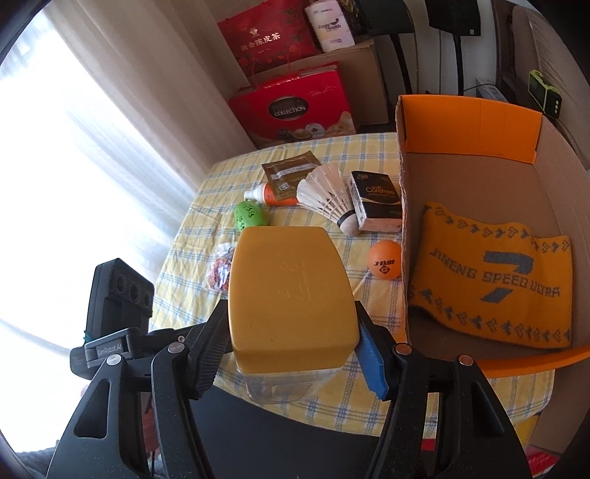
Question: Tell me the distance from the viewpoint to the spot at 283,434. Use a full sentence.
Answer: Relative to the camera, the spot at 283,434 sits at a depth of 17.6 cm.

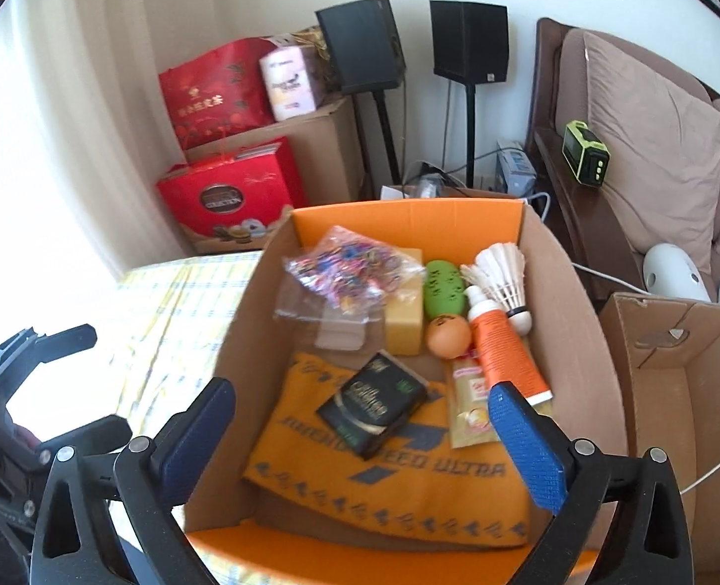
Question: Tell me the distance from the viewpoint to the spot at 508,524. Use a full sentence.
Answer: Relative to the camera, the spot at 508,524 sits at a depth of 14.6 cm.

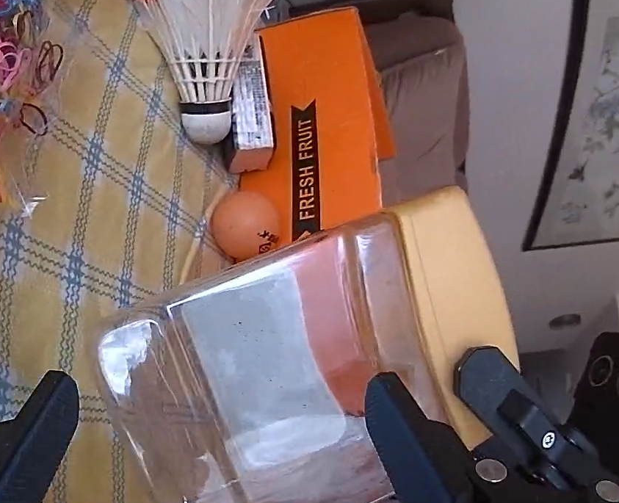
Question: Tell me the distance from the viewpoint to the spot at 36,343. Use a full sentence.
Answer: Relative to the camera, the spot at 36,343 sits at a depth of 11.8 cm.

